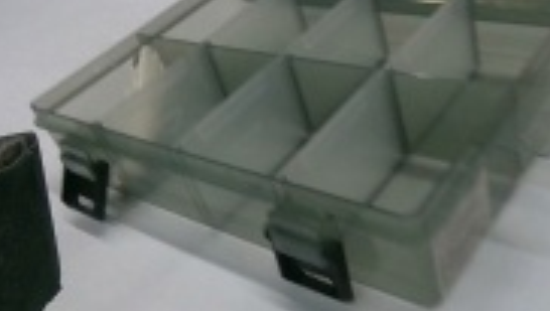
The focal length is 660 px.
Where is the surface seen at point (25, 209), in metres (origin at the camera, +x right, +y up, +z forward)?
(-0.031, -0.007, 0.085)

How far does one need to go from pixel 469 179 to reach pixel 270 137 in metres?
0.100

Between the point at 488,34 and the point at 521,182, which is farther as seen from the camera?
the point at 488,34

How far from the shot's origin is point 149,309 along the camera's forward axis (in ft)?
0.764

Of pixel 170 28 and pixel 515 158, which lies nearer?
pixel 515 158

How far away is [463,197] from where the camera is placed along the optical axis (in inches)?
7.23

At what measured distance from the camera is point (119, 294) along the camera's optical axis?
0.800 ft

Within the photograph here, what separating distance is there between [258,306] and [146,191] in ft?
0.272

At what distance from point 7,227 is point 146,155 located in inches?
6.39

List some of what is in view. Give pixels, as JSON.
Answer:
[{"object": "box", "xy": [324, 128]}]

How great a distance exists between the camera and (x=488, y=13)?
0.849 feet

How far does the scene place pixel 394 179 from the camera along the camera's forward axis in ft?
0.800

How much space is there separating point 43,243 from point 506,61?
0.221 meters

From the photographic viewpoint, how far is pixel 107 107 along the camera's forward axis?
31.8cm

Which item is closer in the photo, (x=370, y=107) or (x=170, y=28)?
(x=370, y=107)

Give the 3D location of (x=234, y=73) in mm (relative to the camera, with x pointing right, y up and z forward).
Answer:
(-17, 36, 293)

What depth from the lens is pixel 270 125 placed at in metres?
0.263

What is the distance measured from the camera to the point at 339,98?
0.257 m
